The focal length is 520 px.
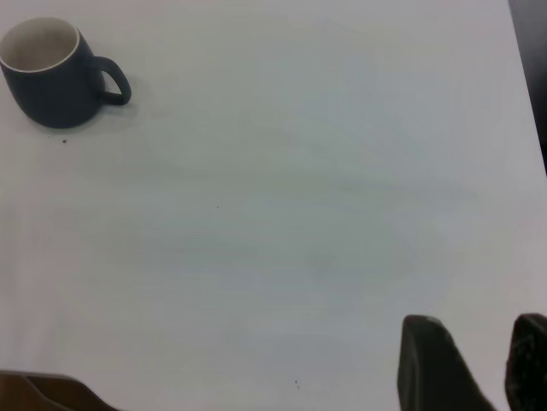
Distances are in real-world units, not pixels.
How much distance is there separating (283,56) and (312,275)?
11.17 inches

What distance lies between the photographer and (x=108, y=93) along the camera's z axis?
1.894 feet

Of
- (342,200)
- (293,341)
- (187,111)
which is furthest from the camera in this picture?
(187,111)

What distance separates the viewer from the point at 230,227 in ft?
1.704

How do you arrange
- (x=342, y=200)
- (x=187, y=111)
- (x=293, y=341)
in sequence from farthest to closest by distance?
(x=187, y=111) > (x=342, y=200) > (x=293, y=341)

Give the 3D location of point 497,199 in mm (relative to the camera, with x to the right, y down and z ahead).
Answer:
(232, -11, 534)

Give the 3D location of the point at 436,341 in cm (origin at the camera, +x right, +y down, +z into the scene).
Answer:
(3.5, 2.7, 10.8)

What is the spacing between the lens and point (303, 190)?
1.771 feet

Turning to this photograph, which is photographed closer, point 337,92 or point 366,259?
point 366,259

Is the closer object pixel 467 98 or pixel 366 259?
pixel 366 259

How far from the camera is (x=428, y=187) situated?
0.541m

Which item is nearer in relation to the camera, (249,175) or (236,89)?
(249,175)

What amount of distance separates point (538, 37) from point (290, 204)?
0.724 meters

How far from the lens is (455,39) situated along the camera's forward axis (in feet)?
2.113

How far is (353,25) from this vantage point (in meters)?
0.657

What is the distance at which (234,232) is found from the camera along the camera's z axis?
0.516 metres

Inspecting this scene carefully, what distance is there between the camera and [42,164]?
55.6 centimetres

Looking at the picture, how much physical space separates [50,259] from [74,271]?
27 millimetres

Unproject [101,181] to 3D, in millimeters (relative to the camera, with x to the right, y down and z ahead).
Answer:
(-175, -29, 545)

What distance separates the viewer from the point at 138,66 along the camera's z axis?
0.623 metres

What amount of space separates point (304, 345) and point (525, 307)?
0.672ft

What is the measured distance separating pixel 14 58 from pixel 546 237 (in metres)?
0.559
